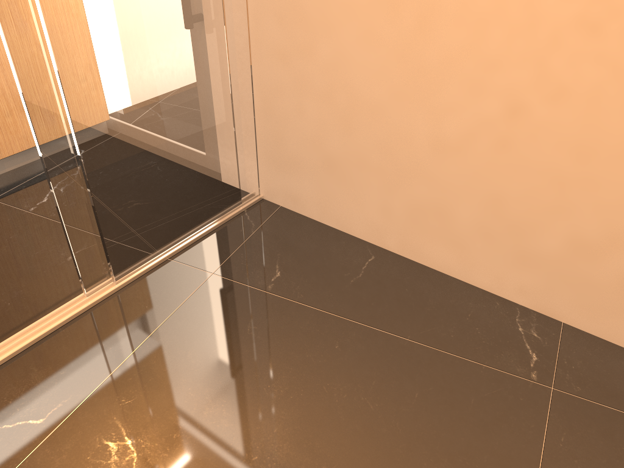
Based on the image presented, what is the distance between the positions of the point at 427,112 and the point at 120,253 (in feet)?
4.21

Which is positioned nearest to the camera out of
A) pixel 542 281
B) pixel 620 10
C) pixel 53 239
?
pixel 620 10

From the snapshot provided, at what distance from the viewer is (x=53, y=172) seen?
70.8 inches

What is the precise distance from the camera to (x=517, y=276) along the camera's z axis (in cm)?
204

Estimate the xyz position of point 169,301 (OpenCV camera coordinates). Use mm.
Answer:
(-556, 262, 2103)

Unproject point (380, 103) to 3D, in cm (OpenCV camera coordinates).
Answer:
(26, -49, 205)

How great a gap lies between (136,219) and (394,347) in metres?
1.10

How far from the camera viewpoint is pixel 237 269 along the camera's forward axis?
7.42 feet

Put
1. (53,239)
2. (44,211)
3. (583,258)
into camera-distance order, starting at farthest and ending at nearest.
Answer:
(44,211) > (53,239) > (583,258)

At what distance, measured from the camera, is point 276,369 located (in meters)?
1.82

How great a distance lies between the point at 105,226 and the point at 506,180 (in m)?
1.46

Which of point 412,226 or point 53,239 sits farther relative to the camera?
point 53,239

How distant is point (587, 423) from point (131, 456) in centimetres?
136

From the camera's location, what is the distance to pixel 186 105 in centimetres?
212

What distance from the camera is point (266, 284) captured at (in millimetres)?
2184

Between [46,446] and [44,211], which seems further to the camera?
[44,211]

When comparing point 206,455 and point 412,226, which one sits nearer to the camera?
point 206,455

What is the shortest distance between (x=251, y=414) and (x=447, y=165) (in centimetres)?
111

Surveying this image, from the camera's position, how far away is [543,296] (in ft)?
6.58

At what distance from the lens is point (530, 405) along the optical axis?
1.70 m

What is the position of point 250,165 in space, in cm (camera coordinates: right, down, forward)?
(-29, -33, 258)

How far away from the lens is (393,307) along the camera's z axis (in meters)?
2.07

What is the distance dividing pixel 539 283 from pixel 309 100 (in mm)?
1154
